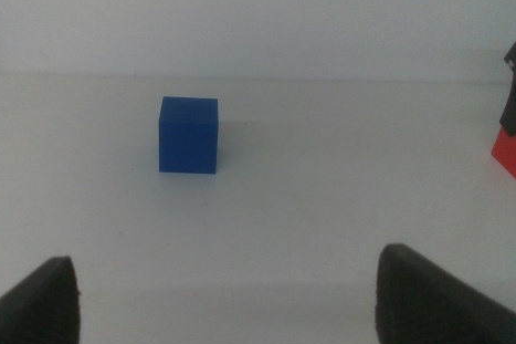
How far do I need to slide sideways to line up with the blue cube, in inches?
left: 1.0
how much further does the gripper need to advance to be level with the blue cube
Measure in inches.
11.5
